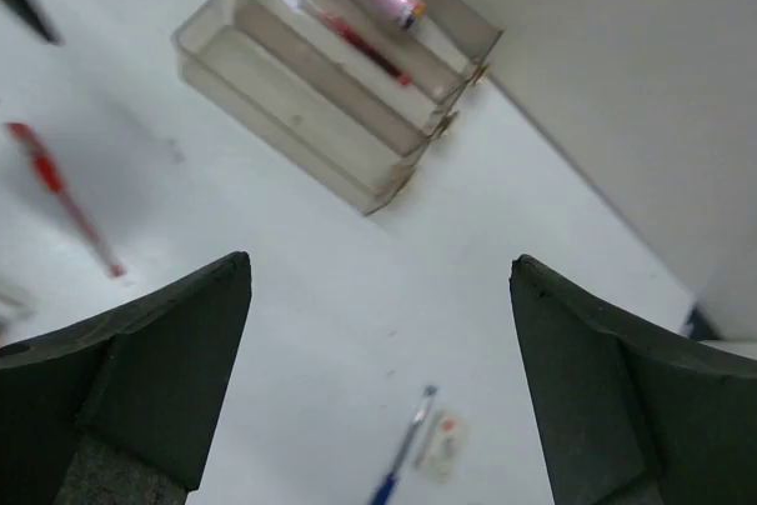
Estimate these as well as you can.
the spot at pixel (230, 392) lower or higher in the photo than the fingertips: lower
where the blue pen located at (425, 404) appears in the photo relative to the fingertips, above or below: below
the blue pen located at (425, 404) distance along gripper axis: 7.1 centimetres
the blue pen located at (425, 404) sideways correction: right: 3.1 centimetres
